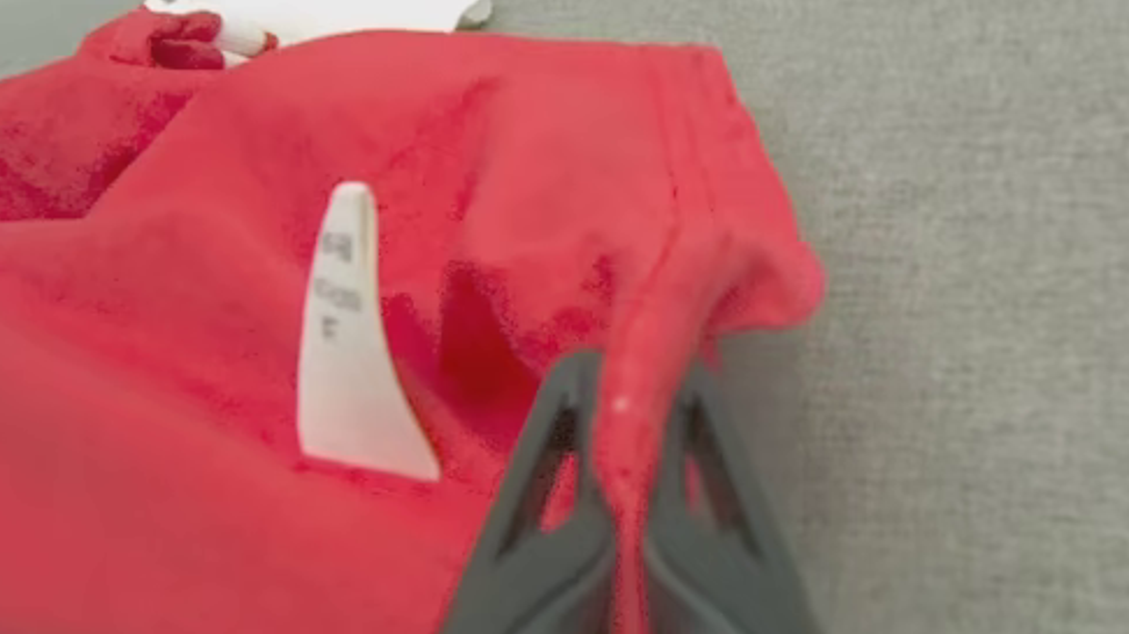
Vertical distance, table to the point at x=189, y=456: 0.04 m.
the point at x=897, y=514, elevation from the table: 0.00 m.
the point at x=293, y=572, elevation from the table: 0.03 m.
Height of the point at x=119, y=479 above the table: 0.04 m.
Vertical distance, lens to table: 0.14 m.
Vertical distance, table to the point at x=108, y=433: 0.04 m.
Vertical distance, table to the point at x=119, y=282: 0.05 m.
